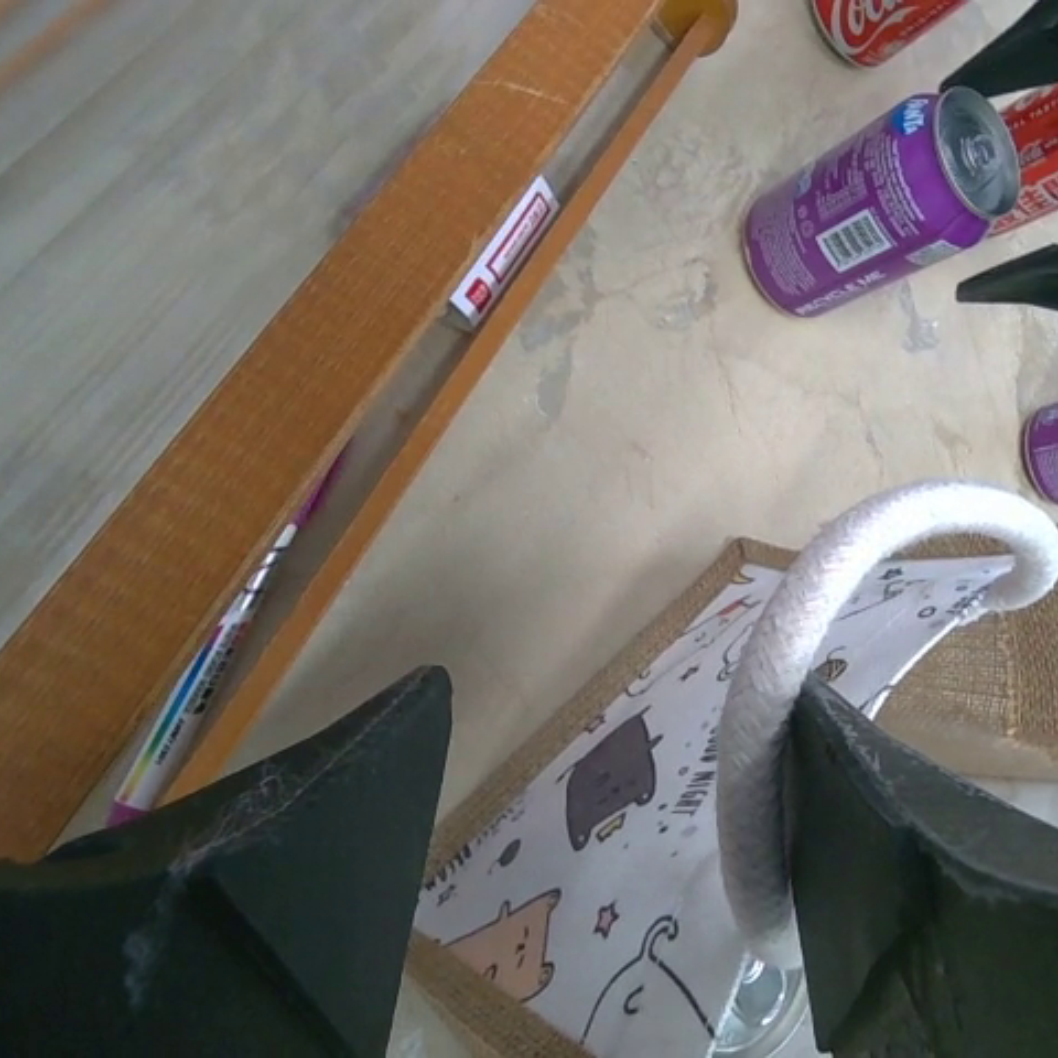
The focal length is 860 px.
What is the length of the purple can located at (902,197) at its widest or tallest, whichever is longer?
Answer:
I'd say 0.123 m.
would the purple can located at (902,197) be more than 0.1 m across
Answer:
No
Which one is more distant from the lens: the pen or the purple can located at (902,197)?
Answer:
The purple can is the farther one.
